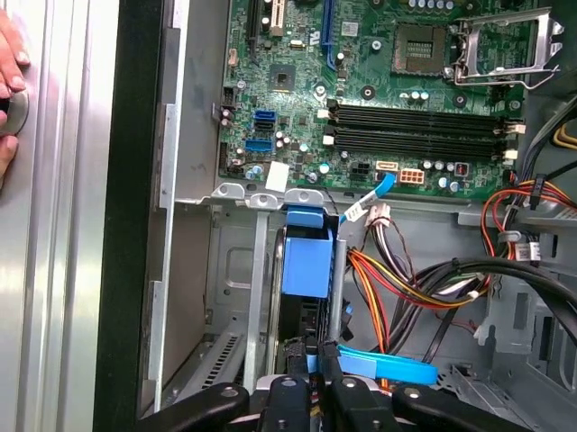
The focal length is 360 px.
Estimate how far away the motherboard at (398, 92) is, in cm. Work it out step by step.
Real span: about 24.8 cm
Endpoints: (224, 81), (522, 101)
Span in the image = sqrt((522 - 224)^2 + (101 - 81)^2) = 299 px
Distance = focal length * real span / span in the image = 360 * 24.8 / 299 = 29.9 cm
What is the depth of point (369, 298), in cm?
25.2
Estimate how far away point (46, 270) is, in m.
0.338
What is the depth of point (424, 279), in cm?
26.2
